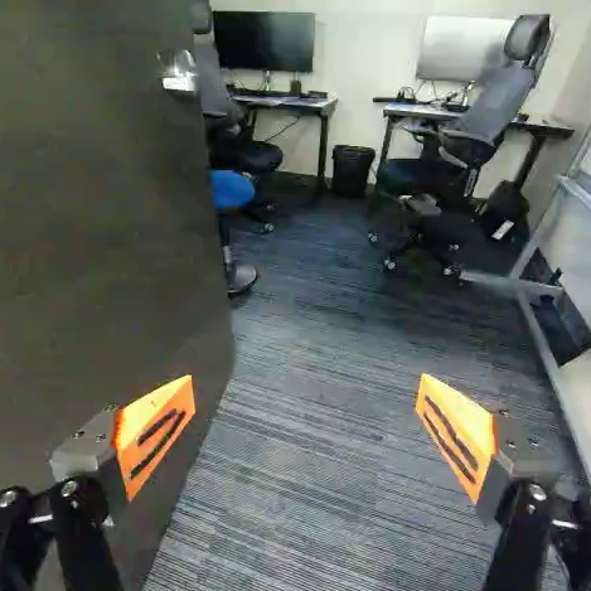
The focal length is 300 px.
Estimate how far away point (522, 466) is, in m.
0.114
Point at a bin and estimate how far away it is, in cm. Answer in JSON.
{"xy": [353, 169], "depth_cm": 267.2}
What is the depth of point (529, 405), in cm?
120.1
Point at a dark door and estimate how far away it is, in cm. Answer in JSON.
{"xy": [35, 277], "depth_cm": 36.9}
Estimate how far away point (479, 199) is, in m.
2.682
